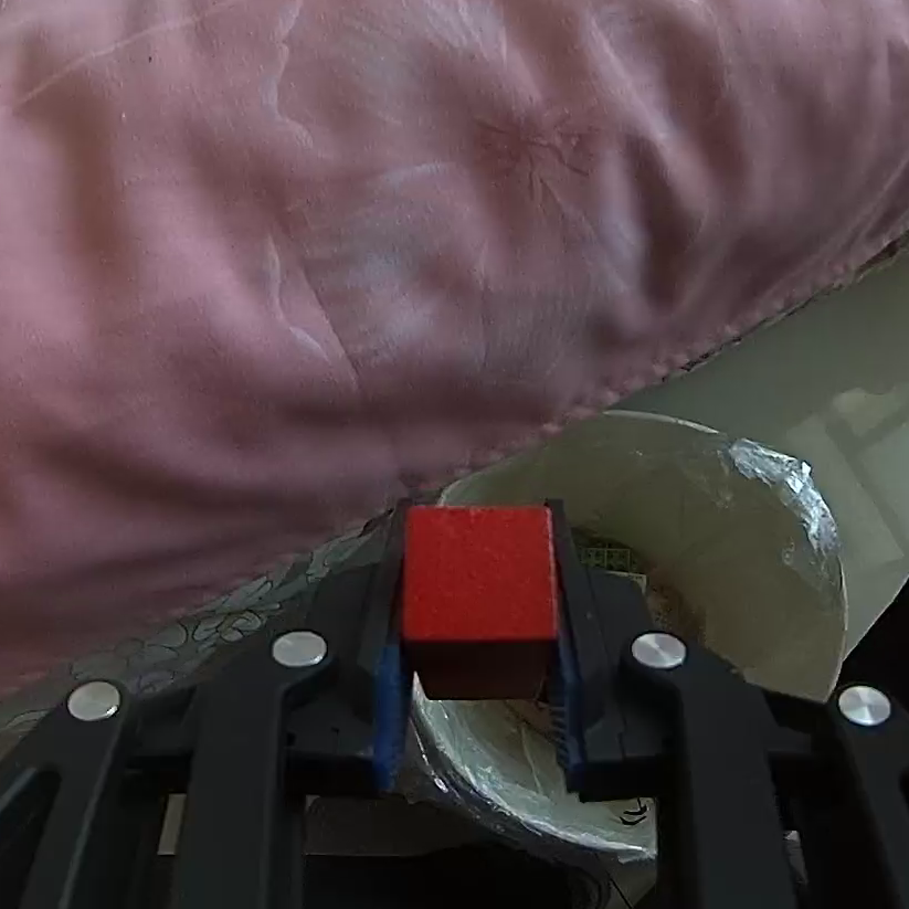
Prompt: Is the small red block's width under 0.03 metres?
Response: Yep

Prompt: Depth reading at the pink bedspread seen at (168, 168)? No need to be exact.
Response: Looks like 0.15 metres.

